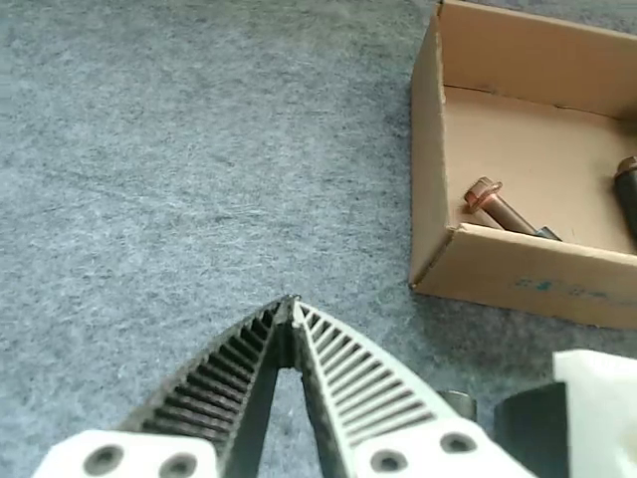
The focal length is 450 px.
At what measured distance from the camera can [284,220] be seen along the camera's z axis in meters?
0.22

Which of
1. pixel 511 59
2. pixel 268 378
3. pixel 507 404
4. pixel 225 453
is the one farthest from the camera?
pixel 511 59

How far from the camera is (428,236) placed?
7.27 inches

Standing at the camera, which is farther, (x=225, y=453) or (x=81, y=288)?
(x=81, y=288)

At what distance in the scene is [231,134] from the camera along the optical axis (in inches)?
9.50

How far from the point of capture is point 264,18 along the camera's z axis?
0.977 feet

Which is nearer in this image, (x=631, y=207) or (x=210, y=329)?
(x=210, y=329)

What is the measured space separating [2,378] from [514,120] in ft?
0.93

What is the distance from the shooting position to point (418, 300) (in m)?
0.20

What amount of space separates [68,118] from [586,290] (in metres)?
0.26

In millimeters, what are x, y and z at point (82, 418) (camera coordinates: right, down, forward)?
(-85, 65, 162)

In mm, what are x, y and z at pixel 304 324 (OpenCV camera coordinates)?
(-4, 22, 118)

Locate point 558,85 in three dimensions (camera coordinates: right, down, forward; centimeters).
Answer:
(14.3, -9.2, 26.8)

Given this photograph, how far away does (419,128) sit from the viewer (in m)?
0.23

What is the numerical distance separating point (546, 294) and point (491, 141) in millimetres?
106

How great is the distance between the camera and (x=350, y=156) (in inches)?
9.56

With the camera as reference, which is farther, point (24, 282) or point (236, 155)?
point (236, 155)

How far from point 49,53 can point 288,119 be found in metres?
0.14

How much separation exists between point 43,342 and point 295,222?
115 millimetres

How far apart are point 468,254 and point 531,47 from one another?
0.15 m

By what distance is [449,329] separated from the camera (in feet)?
0.64

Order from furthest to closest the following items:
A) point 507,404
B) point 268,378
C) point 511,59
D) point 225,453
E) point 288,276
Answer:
1. point 511,59
2. point 288,276
3. point 507,404
4. point 268,378
5. point 225,453

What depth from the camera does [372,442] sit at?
77 millimetres
